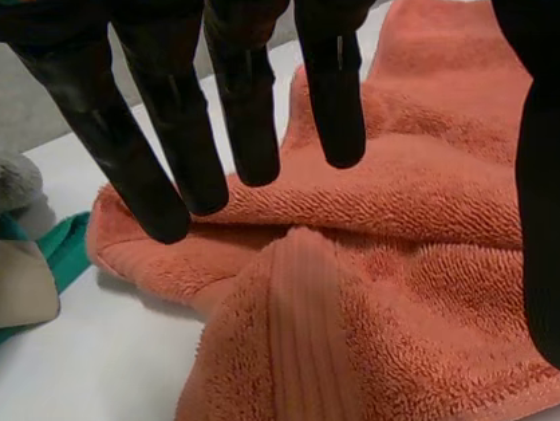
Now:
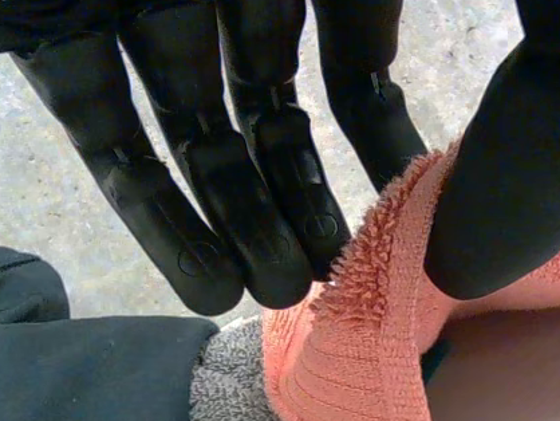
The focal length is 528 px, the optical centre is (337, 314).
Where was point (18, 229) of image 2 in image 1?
out of view
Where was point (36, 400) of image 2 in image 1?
out of view
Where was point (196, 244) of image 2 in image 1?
moved
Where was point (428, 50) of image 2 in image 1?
out of view
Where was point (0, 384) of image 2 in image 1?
out of view
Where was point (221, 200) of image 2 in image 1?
moved
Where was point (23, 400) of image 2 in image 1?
out of view
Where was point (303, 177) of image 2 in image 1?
moved
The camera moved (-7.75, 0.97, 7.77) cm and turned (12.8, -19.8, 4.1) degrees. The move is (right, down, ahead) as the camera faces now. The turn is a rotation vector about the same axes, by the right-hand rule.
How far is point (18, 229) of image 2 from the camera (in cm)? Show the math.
Match in image 1: out of view, so can't triangulate
Depth: about 56.9 cm
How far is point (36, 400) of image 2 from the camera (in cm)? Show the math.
Match in image 1: out of view, so can't triangulate
Depth: about 18.3 cm
